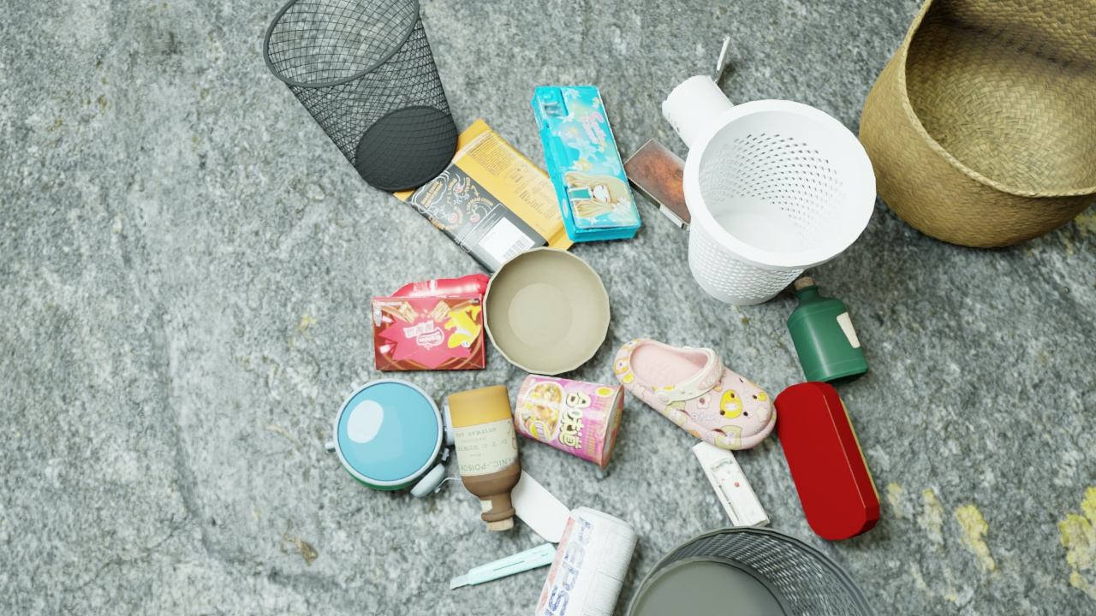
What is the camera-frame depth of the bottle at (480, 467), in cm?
87.2
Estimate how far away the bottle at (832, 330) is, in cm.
93.3
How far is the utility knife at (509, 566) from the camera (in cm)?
87.7
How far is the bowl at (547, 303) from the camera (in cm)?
94.6
